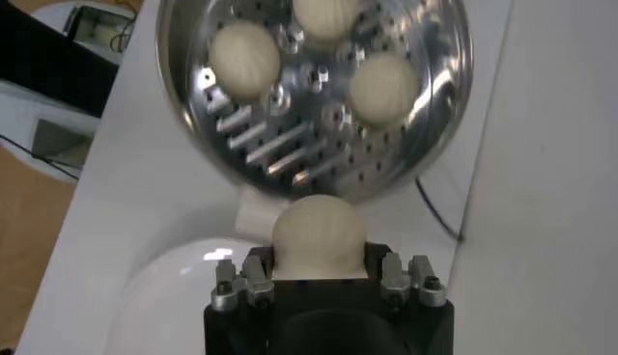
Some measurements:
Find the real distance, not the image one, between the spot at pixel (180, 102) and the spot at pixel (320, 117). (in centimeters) 14.0 cm.
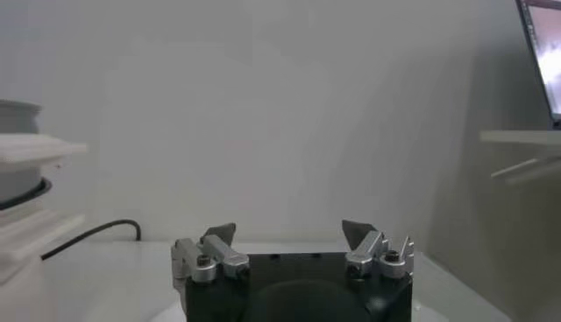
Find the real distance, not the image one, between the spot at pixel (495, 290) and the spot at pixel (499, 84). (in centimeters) 43.6 cm.
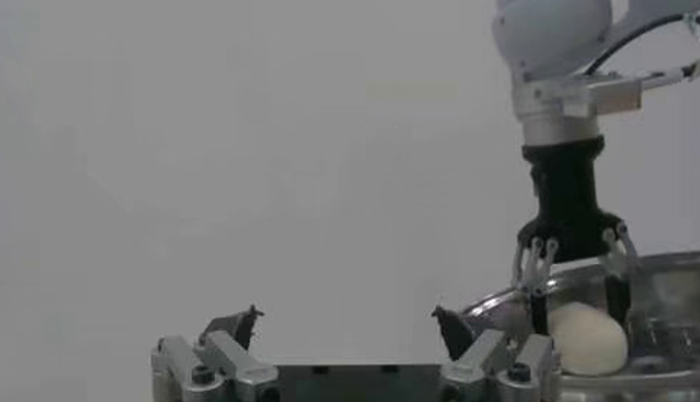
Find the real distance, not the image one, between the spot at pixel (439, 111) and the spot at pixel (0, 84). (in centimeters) 57.7 cm.
